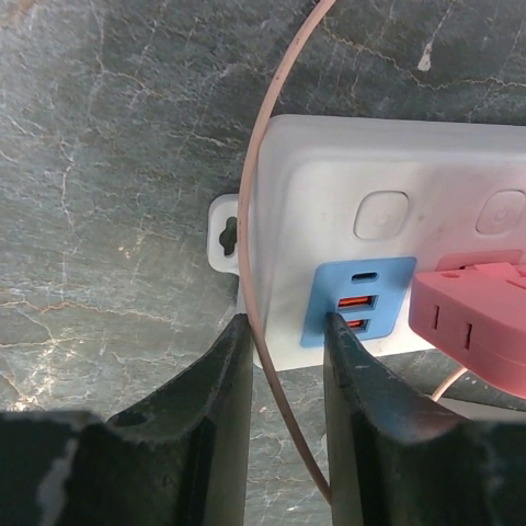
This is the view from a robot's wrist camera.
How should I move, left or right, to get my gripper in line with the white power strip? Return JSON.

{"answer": "right"}

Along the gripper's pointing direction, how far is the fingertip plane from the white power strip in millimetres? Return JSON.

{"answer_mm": 15}

